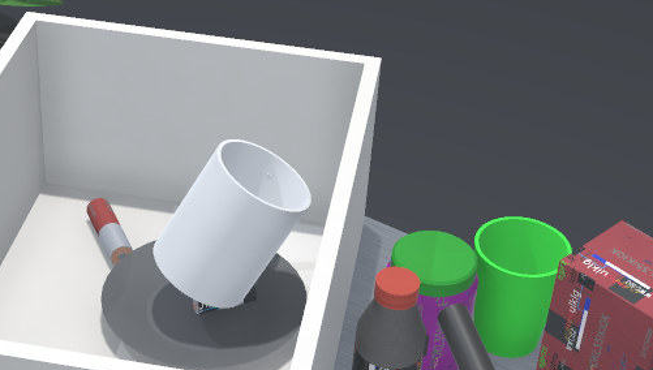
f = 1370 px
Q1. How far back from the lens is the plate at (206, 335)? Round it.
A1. 42 inches

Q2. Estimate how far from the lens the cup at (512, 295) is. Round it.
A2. 41 inches

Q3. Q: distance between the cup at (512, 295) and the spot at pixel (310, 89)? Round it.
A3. 9 inches

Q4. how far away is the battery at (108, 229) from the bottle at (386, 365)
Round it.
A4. 12 inches

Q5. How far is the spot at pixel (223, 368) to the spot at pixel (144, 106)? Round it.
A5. 10 inches

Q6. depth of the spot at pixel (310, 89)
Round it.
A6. 44 inches

